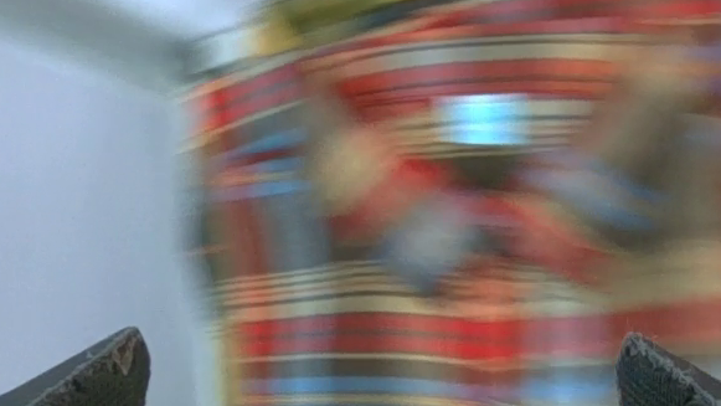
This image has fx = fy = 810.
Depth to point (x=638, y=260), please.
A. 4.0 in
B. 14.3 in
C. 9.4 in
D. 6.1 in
B
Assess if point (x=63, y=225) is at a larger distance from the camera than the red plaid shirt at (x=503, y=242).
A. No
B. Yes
B
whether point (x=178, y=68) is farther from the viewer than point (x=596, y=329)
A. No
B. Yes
B
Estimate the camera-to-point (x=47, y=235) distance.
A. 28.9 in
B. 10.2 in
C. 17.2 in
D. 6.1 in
C
